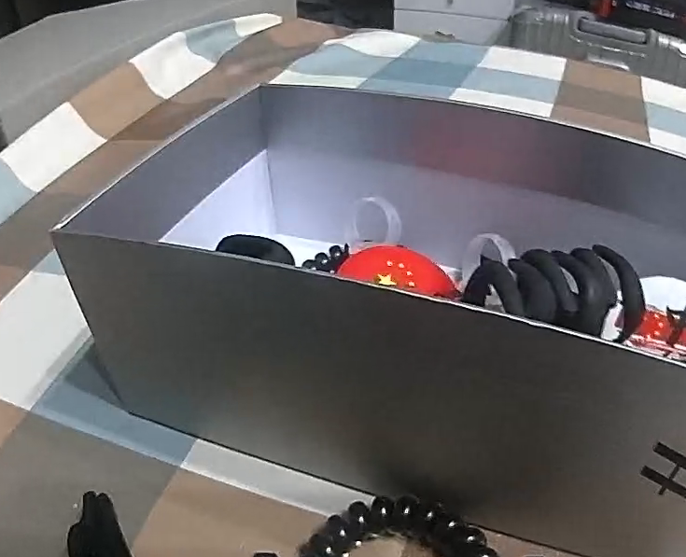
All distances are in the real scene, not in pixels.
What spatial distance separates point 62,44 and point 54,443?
427 millimetres

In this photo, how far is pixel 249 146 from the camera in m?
0.193

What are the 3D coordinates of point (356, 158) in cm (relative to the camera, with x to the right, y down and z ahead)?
(0.4, -4.1, 19.1)

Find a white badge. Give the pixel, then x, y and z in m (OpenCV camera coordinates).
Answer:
(677, 326), at (0.096, 0.010, 0.147)

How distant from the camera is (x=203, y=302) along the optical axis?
11.5 centimetres

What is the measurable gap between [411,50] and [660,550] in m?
0.430

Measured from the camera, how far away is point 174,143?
156mm

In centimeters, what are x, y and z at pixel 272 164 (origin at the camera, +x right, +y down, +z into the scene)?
(-2.6, -4.2, 20.6)

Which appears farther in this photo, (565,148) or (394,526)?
(565,148)

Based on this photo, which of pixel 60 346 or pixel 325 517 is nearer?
pixel 325 517

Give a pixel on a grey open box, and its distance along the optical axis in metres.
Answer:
(387, 372), 0.104 metres

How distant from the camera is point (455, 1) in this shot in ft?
4.836

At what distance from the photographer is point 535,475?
0.103 meters

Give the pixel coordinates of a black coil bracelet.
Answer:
(406, 509)

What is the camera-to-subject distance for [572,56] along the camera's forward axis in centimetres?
120.4

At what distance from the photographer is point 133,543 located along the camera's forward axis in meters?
0.126

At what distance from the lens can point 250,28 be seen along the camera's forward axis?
0.476 m

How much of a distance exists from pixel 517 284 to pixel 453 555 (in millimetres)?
64

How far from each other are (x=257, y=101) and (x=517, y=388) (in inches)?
5.46

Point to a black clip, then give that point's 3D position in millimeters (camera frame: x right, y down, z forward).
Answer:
[555,284], at (48, 0, 126)

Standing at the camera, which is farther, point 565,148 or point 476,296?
point 565,148

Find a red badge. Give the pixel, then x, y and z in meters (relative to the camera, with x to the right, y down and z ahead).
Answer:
(397, 270), at (0.016, -0.003, 0.170)
